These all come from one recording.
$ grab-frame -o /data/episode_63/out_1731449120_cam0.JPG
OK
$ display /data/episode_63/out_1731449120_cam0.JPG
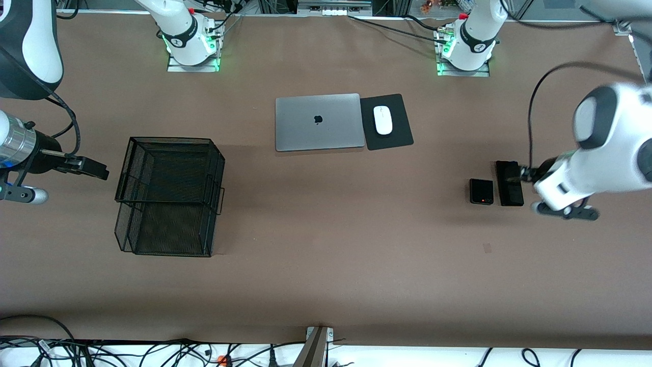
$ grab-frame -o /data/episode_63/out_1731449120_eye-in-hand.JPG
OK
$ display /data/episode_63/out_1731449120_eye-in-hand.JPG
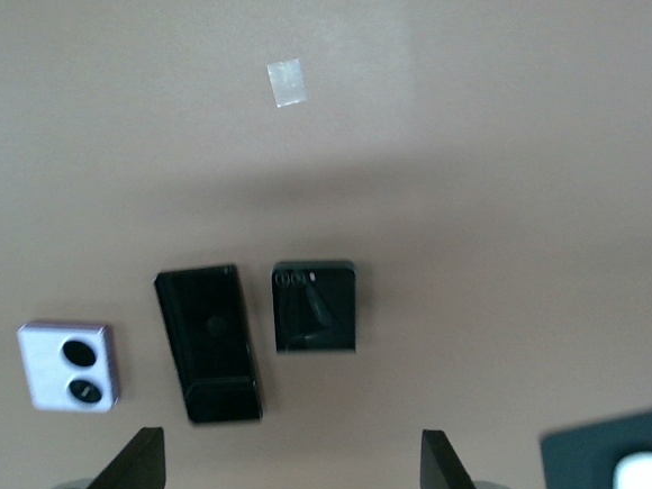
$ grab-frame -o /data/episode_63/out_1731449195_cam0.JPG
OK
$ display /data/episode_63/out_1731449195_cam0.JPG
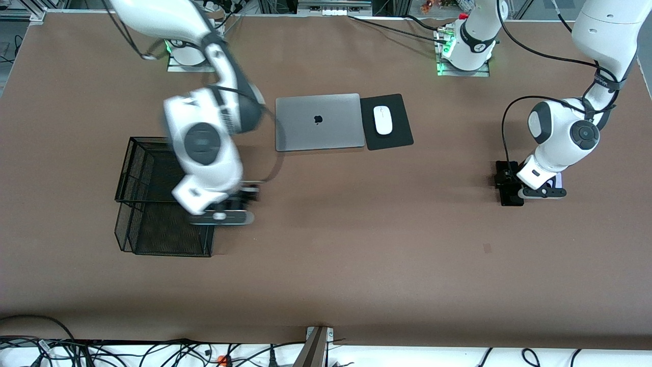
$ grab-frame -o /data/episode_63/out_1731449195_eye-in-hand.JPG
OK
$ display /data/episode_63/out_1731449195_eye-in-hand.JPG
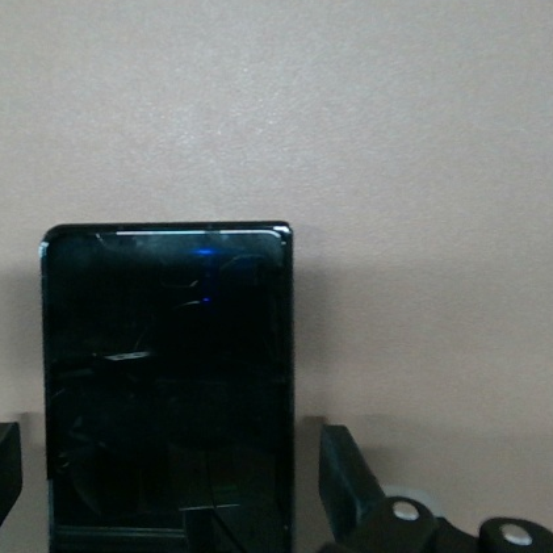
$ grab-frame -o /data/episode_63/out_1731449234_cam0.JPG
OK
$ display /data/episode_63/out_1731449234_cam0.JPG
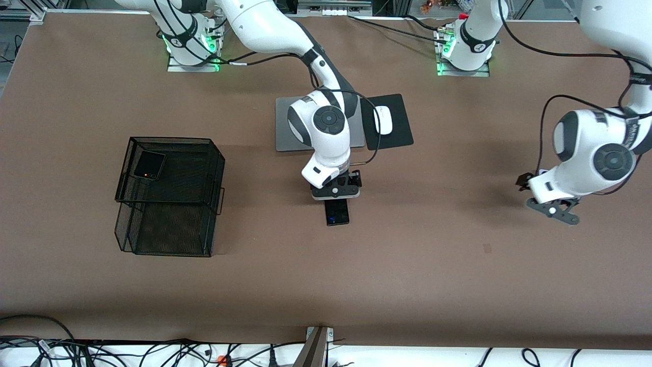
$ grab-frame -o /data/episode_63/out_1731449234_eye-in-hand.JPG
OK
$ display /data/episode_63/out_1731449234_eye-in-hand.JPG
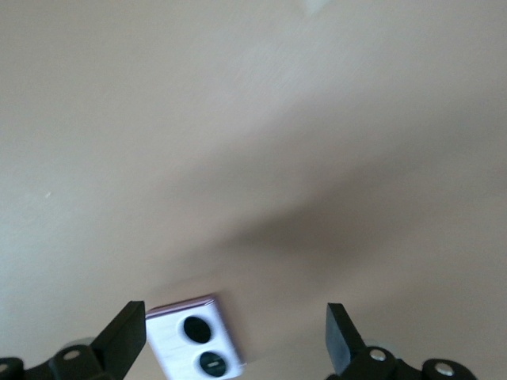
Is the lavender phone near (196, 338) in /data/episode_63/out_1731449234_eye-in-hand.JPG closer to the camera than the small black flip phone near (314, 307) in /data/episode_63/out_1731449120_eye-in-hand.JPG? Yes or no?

Yes

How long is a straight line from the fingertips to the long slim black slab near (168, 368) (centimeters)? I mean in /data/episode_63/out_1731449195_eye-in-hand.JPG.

3.7

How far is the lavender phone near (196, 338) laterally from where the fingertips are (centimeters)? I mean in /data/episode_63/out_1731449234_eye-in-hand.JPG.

4.6 left

